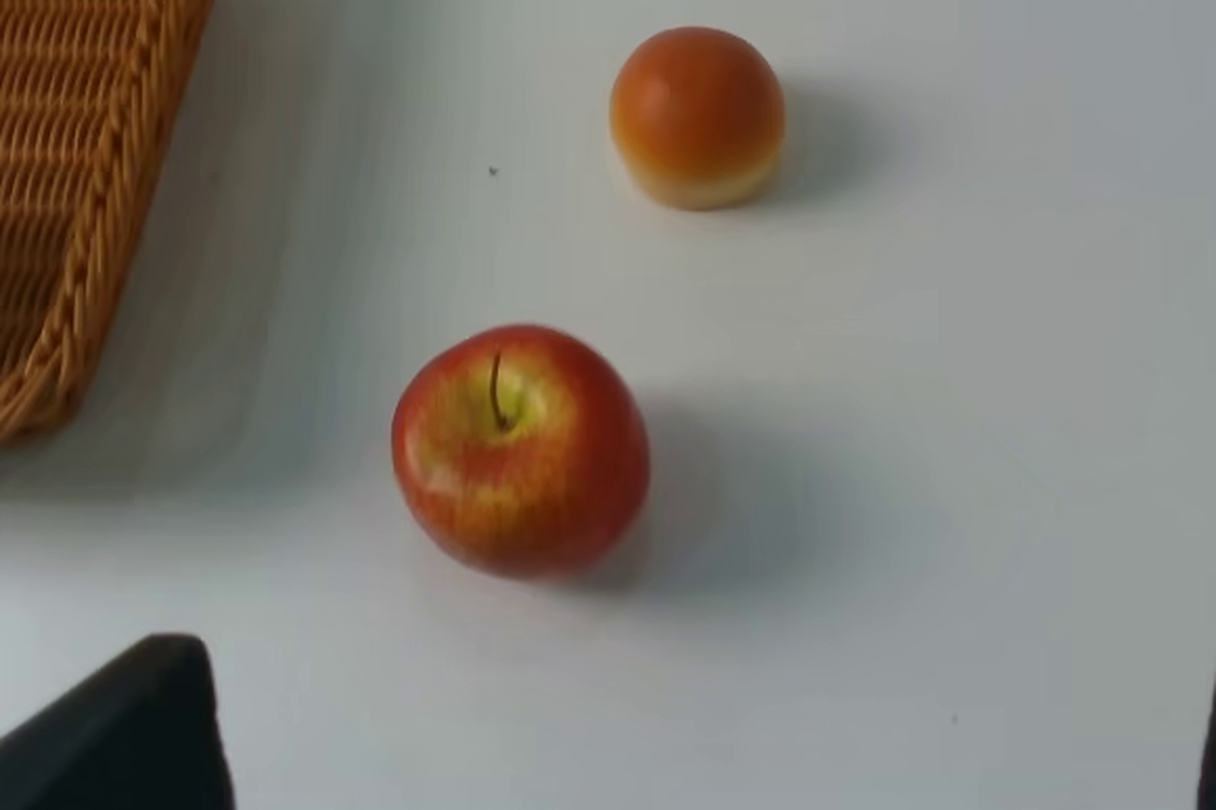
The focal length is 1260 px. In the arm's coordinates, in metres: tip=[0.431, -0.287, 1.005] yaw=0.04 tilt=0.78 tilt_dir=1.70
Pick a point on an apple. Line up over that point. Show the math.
Apple: at (518, 432)
Spot straight below the gripper: (772, 804)
Gap right in the picture ~ -0.071 m
Gap up in the picture ~ 0.104 m
Picture right, in the arm's axes = (cos(yaw), sin(yaw)) = (cos(0.04), sin(0.04)) = (0.999, 0.040)
Picture up, in the arm's axes = (-sin(yaw), cos(yaw)) = (-0.040, 0.999)
Move = gap right * picture right + gap up * picture up = -0.071 * (0.999, 0.040) + 0.104 * (-0.040, 0.999) = (-0.075, 0.101) m
Target = tip + move = (0.431, -0.287) + (-0.075, 0.101) = (0.356, -0.186) m
Length of the move = sqrt((-0.075)**2 + 0.101**2) = 0.126 m
Lined up already (within 0.02 m)? 0.126 >= 0.02, so no
